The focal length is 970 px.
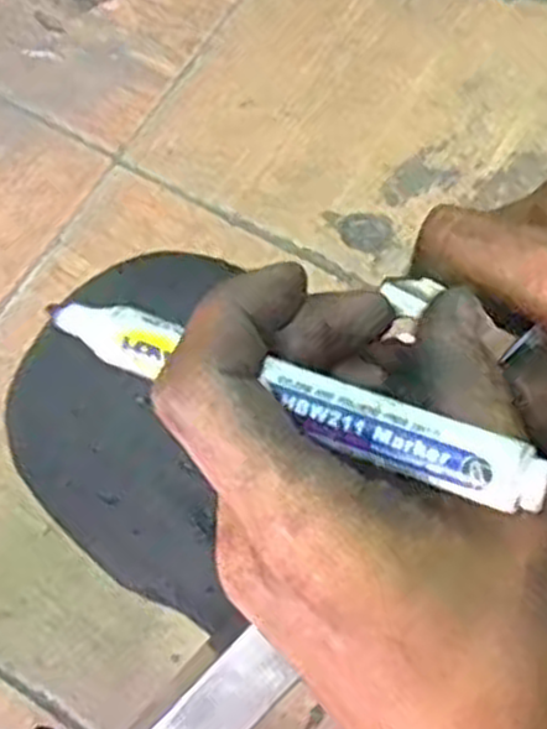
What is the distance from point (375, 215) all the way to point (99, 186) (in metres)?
0.252

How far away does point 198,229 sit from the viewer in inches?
33.72

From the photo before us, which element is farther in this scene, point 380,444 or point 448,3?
point 448,3

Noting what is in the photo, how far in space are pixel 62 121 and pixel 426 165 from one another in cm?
34.3

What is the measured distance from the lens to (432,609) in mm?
205

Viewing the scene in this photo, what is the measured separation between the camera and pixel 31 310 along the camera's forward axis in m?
0.847

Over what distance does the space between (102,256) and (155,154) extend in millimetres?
111

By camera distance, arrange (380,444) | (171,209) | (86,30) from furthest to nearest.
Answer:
(86,30) → (171,209) → (380,444)

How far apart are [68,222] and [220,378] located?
70.2 centimetres

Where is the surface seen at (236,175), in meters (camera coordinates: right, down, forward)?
(-0.032, -0.171, 0.874)

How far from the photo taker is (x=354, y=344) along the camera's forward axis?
25.7 cm

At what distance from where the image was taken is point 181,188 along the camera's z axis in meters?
0.877

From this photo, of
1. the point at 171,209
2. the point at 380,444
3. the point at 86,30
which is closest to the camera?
the point at 380,444

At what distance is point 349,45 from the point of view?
2.982 feet

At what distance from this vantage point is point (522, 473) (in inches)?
8.05

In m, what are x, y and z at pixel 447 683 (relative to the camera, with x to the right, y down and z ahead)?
(0.037, 0.068, 0.208)

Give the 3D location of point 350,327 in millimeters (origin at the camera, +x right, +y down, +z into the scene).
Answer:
(21, -10, 257)

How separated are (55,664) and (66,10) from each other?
2.025 ft

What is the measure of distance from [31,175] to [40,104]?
3.29 inches

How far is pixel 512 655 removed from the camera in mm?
208

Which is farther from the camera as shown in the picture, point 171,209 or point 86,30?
point 86,30

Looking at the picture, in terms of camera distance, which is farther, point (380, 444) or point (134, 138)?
point (134, 138)

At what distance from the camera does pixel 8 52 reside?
952 mm
